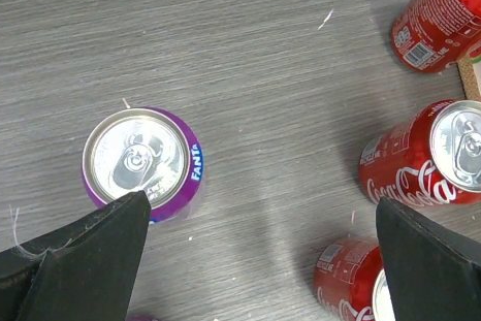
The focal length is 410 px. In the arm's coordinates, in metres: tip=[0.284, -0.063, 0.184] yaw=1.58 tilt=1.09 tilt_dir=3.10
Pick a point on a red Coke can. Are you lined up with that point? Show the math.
Red Coke can: pixel (348, 276)
Where the gripper would land, going straight down: (239, 221)
Error right in the picture ≈ 0.060 m
Error up in the picture ≈ -0.034 m
Picture right, in the arm's axes = (cos(yaw), sin(yaw)) = (cos(1.58), sin(1.58)) = (-0.009, 1.000)
Picture up, in the arm's axes = (-sin(yaw), cos(yaw)) = (-1.000, -0.009)
Move = error right × picture right + error up × picture up = 0.060 × (-0.009, 1.000) + (-0.034) × (-1.000, -0.009) = (0.033, 0.060) m
Goal = tip + move = (0.284, -0.063) + (0.033, 0.060) = (0.317, -0.003) m
Length of the move = √(0.033² + 0.060²) = 0.068 m
Lined up (within 0.02 m)? 0.068 ≥ 0.02, so no
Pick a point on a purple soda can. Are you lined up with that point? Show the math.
Purple soda can: pixel (141, 149)
Where the gripper would land, going straight down: (239, 221)
Error right in the picture ≈ -0.056 m
Error up in the picture ≈ 0.032 m
Picture right, in the arm's axes = (cos(yaw), sin(yaw)) = (cos(1.58), sin(1.58)) = (-0.009, 1.000)
Picture up, in the arm's axes = (-sin(yaw), cos(yaw)) = (-1.000, -0.009)
Move = error right × picture right + error up × picture up = -0.056 × (-0.009, 1.000) + 0.032 × (-1.000, -0.009) = (-0.031, -0.056) m
Goal = tip + move = (0.284, -0.063) + (-0.031, -0.056) = (0.253, -0.119) m
Length of the move = √((-0.031)² + (-0.056)²) = 0.064 m
Lined up (within 0.02 m)? 0.064 ≥ 0.02, so no
